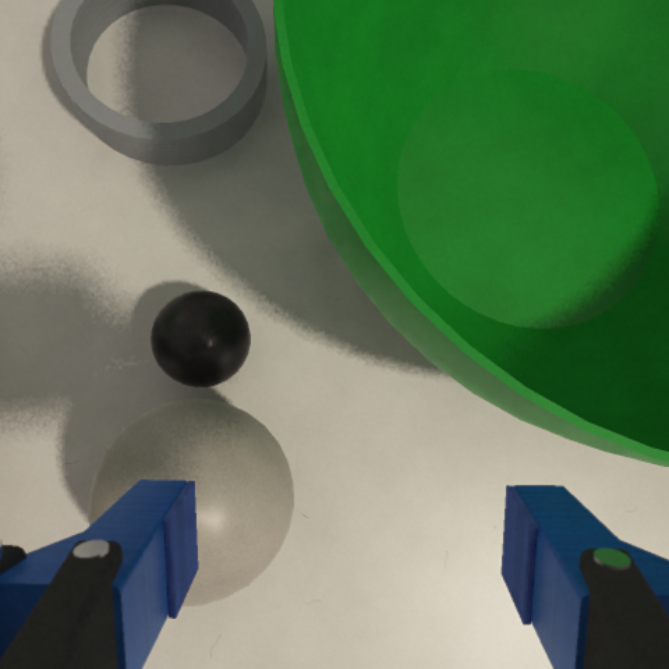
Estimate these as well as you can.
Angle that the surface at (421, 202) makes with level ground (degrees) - 0°
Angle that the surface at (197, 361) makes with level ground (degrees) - 36°
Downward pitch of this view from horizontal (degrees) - 78°
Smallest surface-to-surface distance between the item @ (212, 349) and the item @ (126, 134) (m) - 0.066 metres
